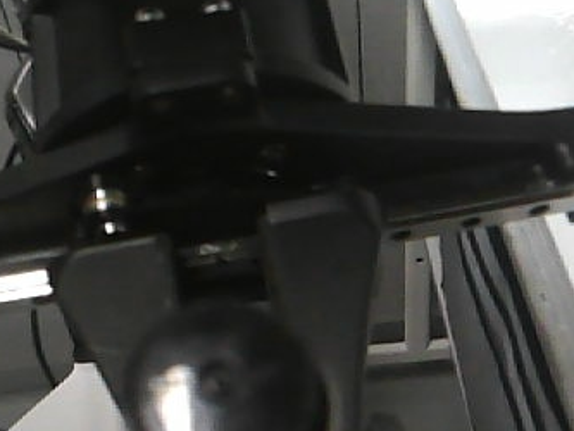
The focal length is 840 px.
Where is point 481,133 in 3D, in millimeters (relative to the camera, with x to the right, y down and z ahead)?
(37, -15, 161)

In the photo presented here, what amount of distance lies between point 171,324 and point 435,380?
137.8cm

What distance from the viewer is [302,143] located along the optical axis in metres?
0.15

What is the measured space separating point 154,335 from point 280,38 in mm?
90

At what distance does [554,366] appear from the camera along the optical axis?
0.34 meters

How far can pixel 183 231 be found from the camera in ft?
0.48

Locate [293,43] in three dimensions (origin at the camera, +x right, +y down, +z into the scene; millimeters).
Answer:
(1, -31, 155)

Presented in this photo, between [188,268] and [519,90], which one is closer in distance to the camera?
[188,268]

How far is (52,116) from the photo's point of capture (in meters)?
0.15

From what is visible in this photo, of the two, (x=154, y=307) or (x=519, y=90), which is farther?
(x=519, y=90)

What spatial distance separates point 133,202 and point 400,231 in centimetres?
5.3

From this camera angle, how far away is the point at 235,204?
148 millimetres

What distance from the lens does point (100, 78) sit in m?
0.15

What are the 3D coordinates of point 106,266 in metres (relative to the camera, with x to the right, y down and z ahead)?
(-0.030, 0.008, 0.139)

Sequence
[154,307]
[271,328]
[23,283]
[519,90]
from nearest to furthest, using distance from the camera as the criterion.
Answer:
1. [271,328]
2. [154,307]
3. [23,283]
4. [519,90]

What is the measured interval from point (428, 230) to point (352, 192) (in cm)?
2.5

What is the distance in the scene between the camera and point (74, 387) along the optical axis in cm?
53.1

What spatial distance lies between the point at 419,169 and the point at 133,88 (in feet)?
0.18

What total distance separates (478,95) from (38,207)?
1.199ft

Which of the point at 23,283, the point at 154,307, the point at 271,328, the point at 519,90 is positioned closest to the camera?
the point at 271,328

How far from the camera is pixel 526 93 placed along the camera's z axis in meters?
0.45

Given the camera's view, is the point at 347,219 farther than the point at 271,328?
Yes

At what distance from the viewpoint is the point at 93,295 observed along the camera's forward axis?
136 millimetres
